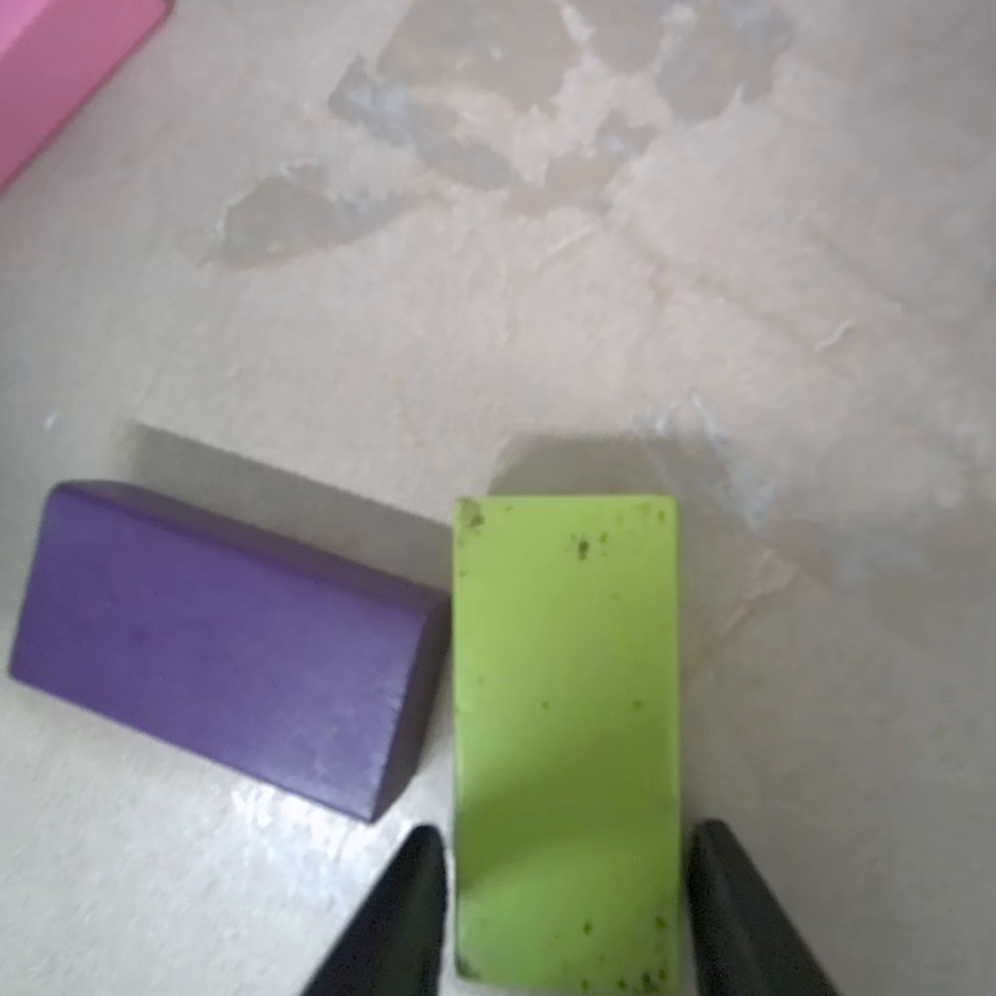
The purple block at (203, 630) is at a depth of 4 inches.
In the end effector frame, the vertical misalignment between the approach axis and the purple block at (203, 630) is 1 inch up.
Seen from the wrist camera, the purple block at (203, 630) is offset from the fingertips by 2 inches left.
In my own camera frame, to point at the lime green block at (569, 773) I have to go up.
